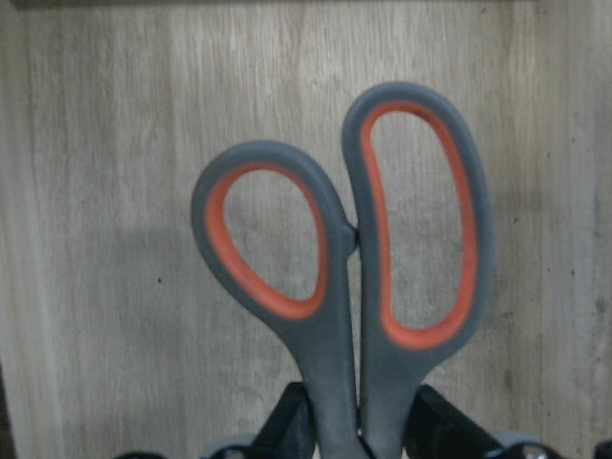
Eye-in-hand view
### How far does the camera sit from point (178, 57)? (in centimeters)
19.5

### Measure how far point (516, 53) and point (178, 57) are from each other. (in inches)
5.4

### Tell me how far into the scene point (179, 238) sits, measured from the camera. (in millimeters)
203

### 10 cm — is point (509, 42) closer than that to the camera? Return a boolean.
False

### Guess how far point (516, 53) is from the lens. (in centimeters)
20.4

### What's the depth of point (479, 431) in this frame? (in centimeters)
11.9

